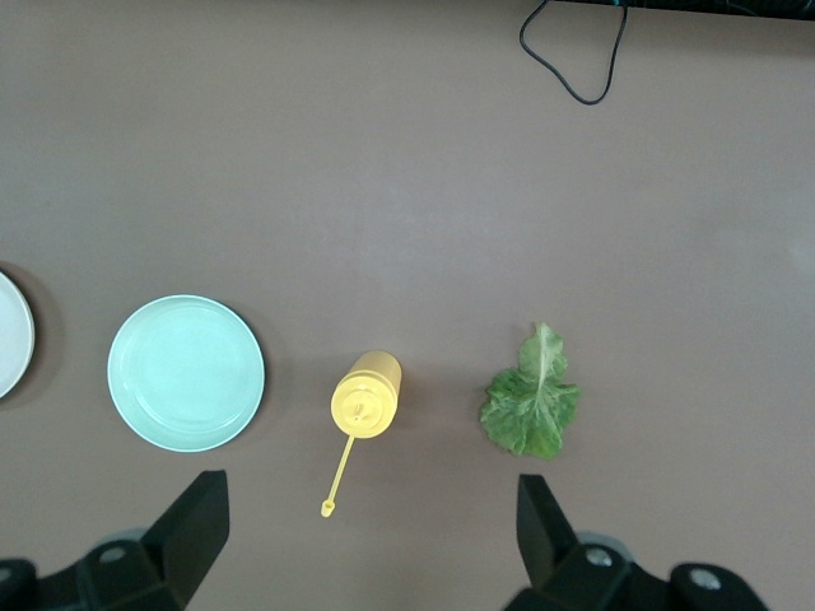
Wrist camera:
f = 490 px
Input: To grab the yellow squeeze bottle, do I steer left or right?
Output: Left.
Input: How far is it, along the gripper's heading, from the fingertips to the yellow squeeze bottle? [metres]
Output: 0.294 m.
